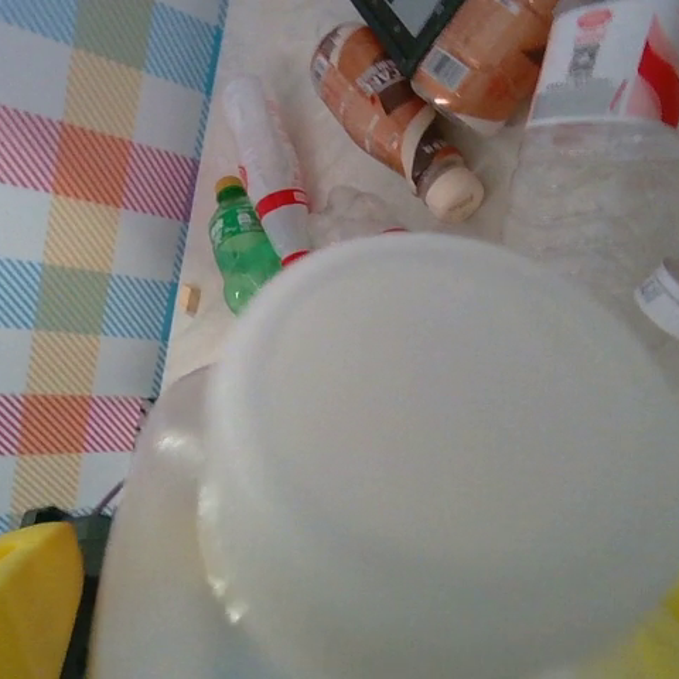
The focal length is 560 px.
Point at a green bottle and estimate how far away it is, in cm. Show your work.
Location: (246, 260)
Edges: (213, 253), (262, 230)
Span in pixels = sqrt((262 - 213)**2 + (253 - 230)**2) = 54 px
True span ~ 5.0 cm
Depth = focal length * true span / span in pixels = 560 * 5.0 / 54 = 51.9 cm
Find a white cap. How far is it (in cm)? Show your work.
Location: (454, 197)
Edges: (433, 211), (478, 178)
Span in pixels = sqrt((478 - 433)**2 + (211 - 178)**2) = 56 px
True span ~ 3.1 cm
Depth = focal length * true span / span in pixels = 560 * 3.1 / 56 = 31.0 cm
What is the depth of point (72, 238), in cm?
70.8
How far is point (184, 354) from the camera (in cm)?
70.4
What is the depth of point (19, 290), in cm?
68.9
